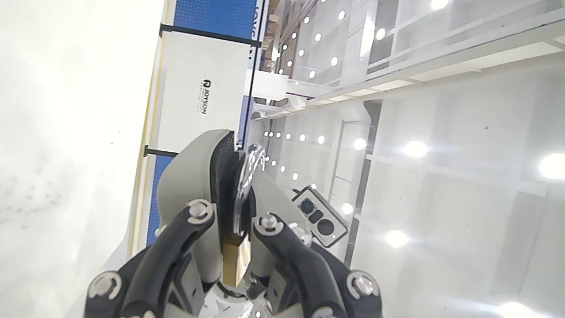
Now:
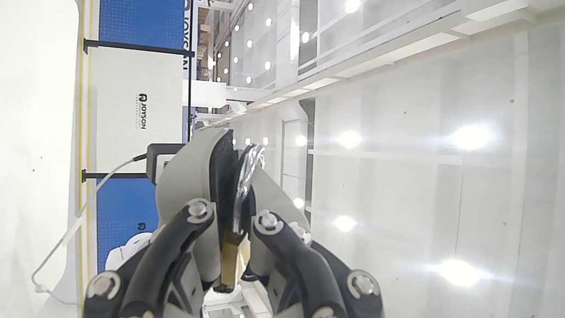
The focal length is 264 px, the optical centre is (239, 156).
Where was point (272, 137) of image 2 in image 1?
[329, 137]
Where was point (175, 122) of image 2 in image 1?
[233, 110]
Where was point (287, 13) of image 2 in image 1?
[363, 7]
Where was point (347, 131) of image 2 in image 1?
[414, 140]
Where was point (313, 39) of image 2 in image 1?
[388, 36]
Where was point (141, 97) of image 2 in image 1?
[205, 82]
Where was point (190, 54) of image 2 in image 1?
[257, 44]
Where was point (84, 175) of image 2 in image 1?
[146, 150]
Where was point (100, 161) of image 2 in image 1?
[161, 139]
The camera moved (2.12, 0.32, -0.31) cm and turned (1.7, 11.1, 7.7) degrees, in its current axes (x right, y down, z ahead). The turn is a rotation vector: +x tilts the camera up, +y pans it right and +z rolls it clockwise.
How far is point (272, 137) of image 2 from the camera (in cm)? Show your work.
In image 1: (329, 137)
Lens distortion: small
Without the rotation = (329, 137) rotated by (-1.7, -11.1, -7.7) degrees = (272, 138)
Parallax in y = 138 - 137 = 1 px, too small to triangulate
Depth by eye ≈ 901.0 cm
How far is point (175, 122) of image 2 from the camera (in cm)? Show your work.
In image 1: (233, 110)
Lens distortion: small
Without the rotation = (233, 110) rotated by (-1.7, -11.1, -7.7) degrees = (175, 122)
Parallax in x = 175 - 175 = 0 px, too small to triangulate
Depth by eye ≈ 312.5 cm
